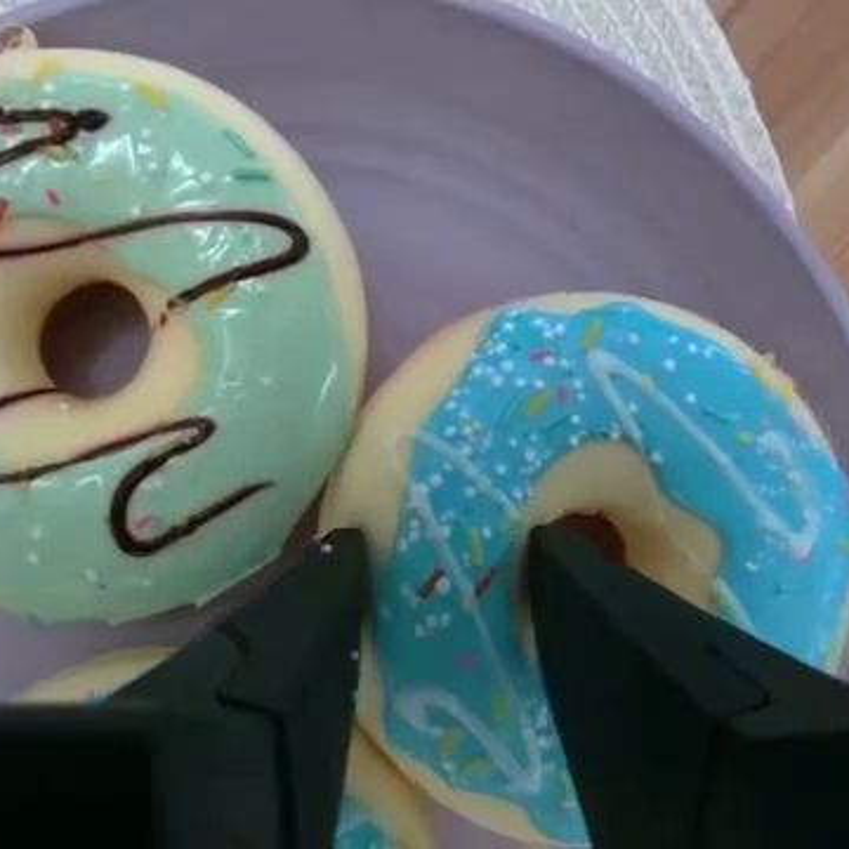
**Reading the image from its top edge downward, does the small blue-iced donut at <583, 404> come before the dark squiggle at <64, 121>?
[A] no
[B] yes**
[A] no

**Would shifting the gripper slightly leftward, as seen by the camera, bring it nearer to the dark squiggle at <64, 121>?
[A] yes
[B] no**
[A] yes

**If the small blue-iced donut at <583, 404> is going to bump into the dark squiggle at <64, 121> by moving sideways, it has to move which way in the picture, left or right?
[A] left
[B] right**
[A] left

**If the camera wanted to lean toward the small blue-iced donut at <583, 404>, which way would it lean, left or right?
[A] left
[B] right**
[B] right

